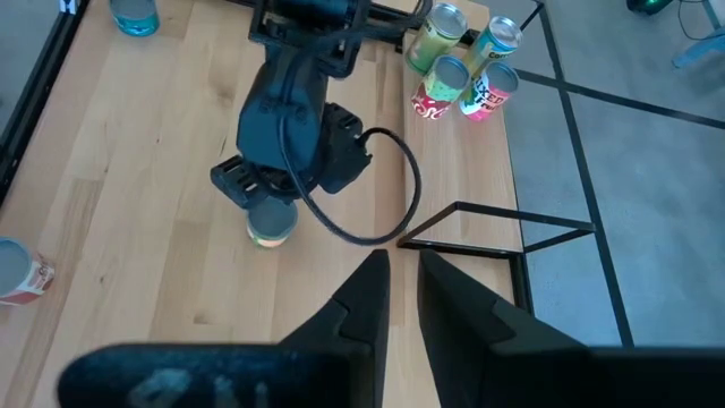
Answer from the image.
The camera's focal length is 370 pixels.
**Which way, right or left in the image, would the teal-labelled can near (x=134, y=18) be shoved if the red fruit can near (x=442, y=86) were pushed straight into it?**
Left.

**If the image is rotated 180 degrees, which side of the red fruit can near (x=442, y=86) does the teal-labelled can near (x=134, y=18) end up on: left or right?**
Right.

